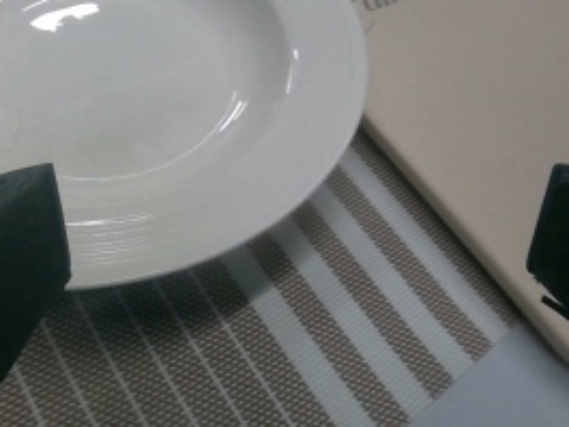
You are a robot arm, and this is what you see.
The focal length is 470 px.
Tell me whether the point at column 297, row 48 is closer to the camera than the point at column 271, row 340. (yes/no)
no
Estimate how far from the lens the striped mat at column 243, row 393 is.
In camera coordinates, the striped mat at column 243, row 393 has a depth of 0.15 m.
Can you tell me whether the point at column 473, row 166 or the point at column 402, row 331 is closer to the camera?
Comparing the point at column 473, row 166 and the point at column 402, row 331, the smaller distance from the camera belongs to the point at column 402, row 331.
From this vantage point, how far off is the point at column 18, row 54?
As far as I can tell, the point at column 18, row 54 is 0.19 m from the camera.
